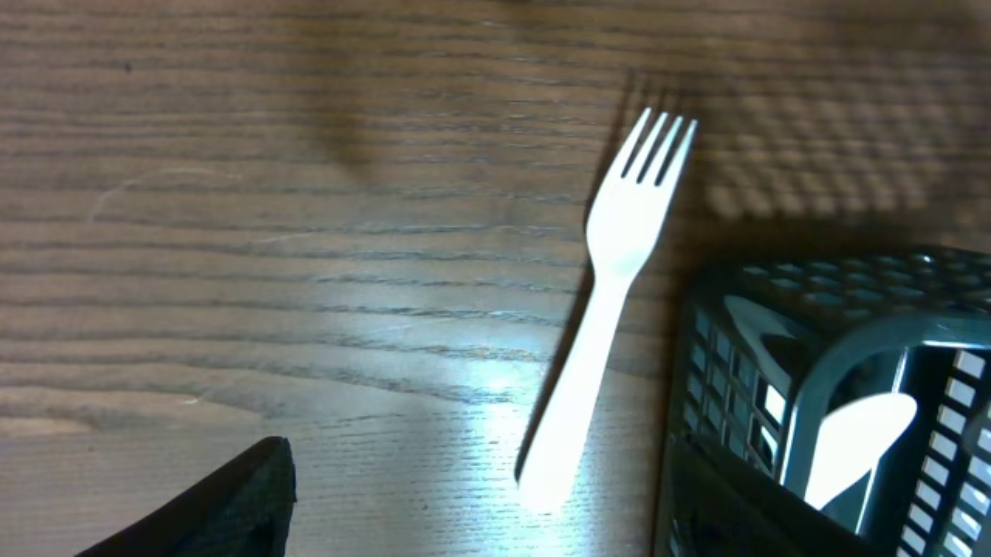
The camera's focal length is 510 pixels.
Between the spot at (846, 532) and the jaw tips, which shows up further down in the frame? In the frame, the spot at (846, 532) appears further down.
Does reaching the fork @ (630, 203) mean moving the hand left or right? Right, that's it.
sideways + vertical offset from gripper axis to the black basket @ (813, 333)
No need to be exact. Move the gripper 82 mm to the right and 2 mm up.
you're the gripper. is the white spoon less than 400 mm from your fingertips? Yes
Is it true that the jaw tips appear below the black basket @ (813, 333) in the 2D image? Yes.
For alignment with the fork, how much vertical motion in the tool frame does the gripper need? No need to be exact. 19 mm up in the tool frame.
